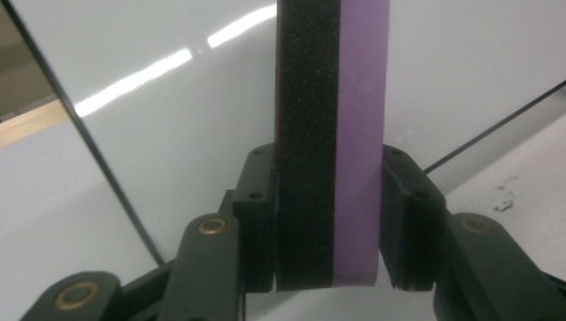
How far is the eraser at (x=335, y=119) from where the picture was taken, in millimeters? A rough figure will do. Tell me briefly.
It's about 76 mm away.
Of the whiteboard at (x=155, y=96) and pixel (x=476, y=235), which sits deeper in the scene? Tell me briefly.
The more distant is the whiteboard at (x=155, y=96).
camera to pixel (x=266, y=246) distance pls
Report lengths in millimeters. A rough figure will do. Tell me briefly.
It's about 71 mm away.
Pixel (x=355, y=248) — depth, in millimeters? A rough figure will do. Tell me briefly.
Around 82 mm.
